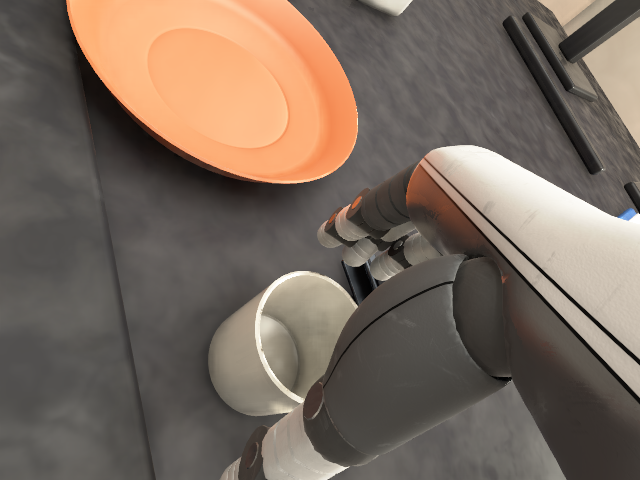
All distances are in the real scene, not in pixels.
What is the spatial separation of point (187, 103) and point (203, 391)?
0.254 metres

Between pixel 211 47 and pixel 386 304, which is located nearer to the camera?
pixel 386 304

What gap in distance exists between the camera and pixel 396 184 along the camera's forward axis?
0.615 ft

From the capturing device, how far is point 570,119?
3.489 feet

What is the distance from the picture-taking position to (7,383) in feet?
0.669

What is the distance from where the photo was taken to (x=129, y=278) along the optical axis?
0.278m

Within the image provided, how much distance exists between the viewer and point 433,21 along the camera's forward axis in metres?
0.867

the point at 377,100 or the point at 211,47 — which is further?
the point at 377,100

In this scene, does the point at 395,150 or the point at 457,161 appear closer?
the point at 457,161

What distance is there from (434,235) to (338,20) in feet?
1.929

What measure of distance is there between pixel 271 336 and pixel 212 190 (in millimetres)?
138

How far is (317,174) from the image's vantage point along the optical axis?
1.194 ft

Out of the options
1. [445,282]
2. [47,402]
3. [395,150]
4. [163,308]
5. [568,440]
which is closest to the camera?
[568,440]

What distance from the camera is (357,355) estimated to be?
114mm

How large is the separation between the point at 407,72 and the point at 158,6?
43.2cm

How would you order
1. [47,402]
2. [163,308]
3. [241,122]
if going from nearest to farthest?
[47,402]
[163,308]
[241,122]

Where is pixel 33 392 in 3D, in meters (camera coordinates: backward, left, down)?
(-0.208, 0.152, 0.081)

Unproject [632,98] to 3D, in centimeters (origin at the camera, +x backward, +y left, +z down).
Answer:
(-266.0, -212.2, -96.1)

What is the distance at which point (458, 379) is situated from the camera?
99 millimetres

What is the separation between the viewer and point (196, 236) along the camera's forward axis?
1.053ft

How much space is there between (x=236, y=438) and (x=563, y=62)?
1597mm

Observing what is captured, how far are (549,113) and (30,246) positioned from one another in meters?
1.232

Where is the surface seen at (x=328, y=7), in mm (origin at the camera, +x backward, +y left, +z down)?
(-616, -13, -366)
